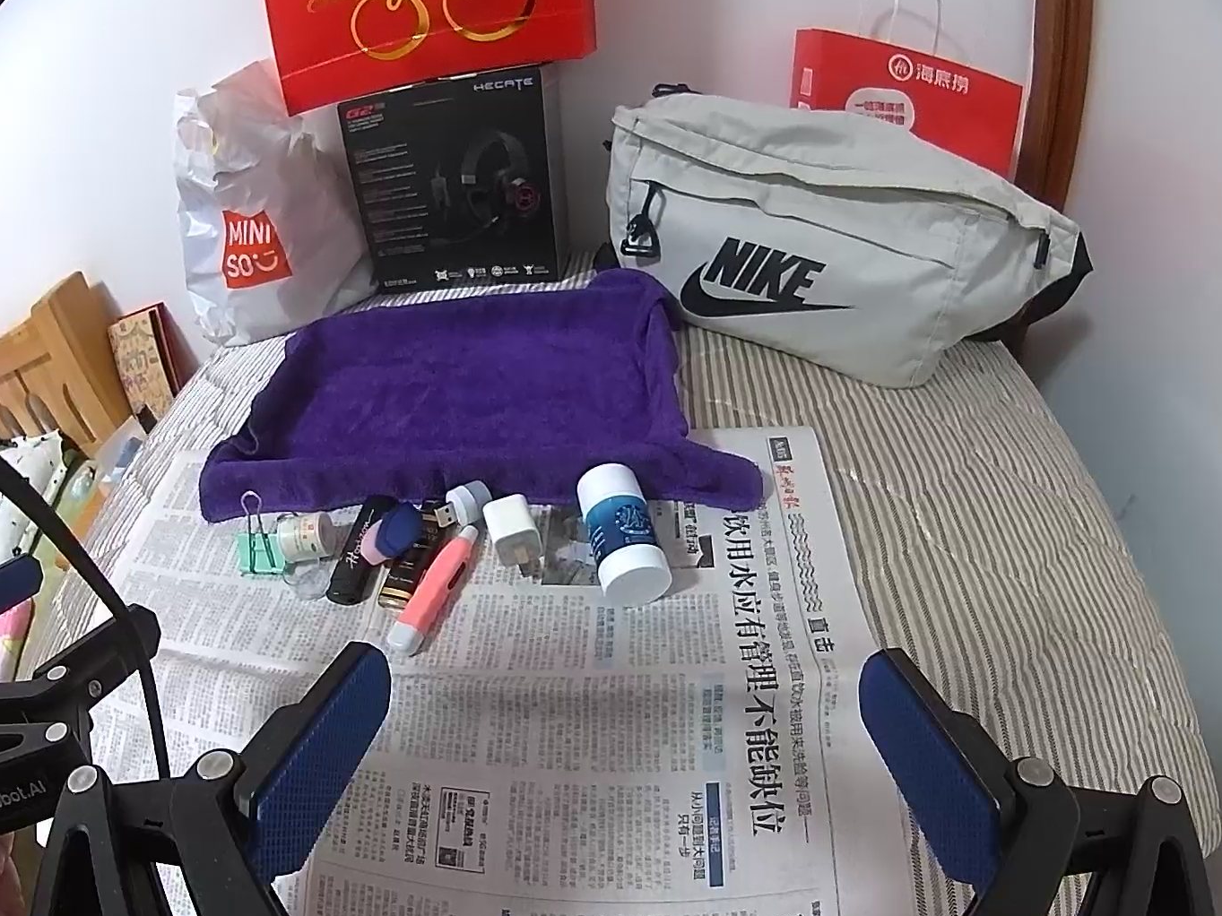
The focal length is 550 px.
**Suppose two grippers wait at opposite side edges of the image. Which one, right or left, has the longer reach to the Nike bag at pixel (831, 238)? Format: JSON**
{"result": "left"}

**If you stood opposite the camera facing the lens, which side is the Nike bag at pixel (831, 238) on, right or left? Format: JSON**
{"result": "left"}

